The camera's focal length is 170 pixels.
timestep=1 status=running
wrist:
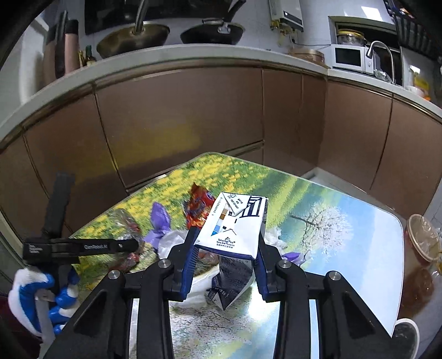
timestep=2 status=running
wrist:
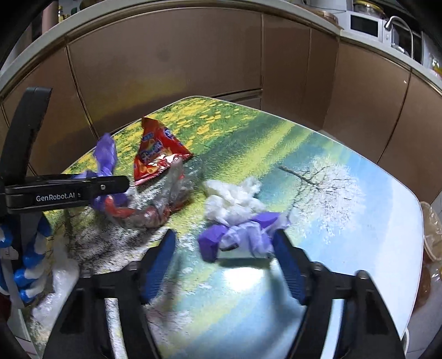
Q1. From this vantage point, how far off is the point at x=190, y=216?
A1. 16.5 cm

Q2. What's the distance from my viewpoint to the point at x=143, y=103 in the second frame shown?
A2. 37.9 cm

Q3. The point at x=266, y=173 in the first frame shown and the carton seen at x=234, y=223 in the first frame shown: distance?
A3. 32.1 cm

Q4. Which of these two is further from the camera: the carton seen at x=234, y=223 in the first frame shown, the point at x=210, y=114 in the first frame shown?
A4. the point at x=210, y=114 in the first frame shown

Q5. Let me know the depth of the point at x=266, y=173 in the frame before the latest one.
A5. 41.0 cm

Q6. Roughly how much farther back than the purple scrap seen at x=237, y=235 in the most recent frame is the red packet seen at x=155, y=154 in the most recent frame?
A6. 8.8 cm

